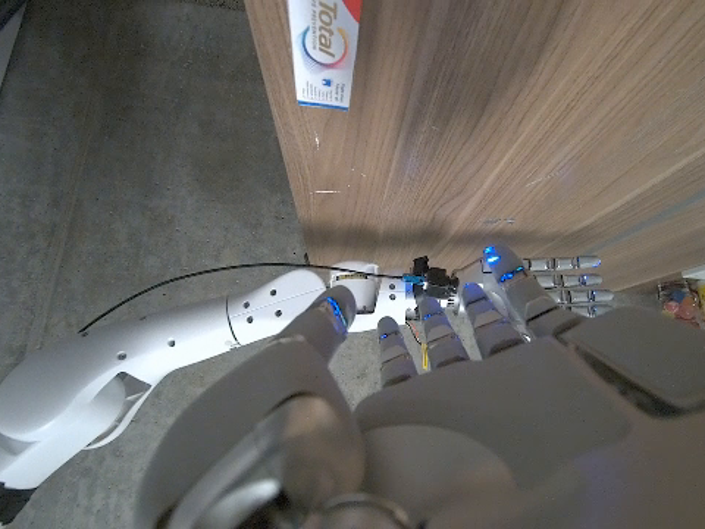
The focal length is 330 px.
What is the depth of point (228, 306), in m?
0.471
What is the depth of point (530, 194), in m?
0.374
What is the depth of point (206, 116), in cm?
94.0
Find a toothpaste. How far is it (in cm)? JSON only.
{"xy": [316, 56], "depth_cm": 18.1}
